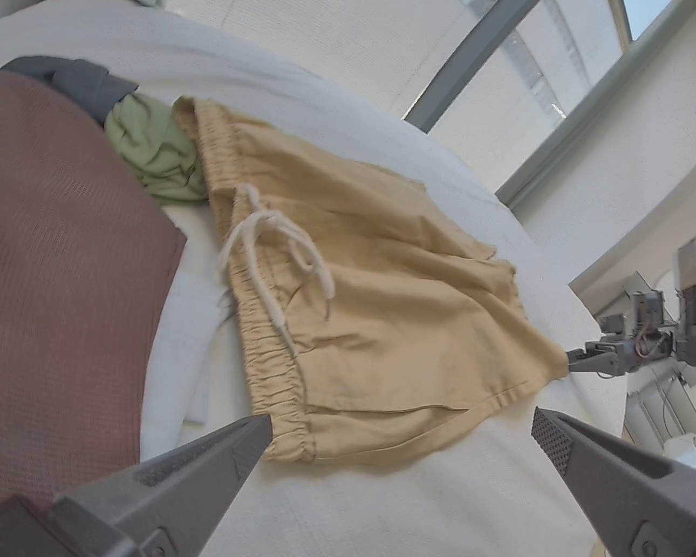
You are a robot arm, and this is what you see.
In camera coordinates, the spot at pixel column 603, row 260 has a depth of 57.8 inches.
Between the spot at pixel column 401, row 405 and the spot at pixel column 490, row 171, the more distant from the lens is the spot at pixel column 490, row 171.
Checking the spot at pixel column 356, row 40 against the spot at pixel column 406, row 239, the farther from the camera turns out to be the spot at pixel column 356, row 40.
